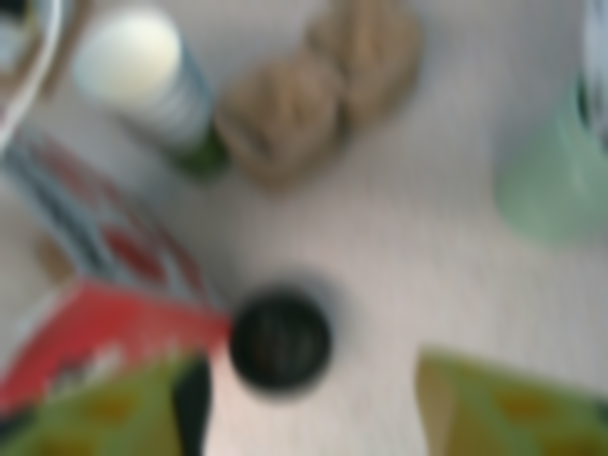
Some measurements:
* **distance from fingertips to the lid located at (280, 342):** 255 mm.
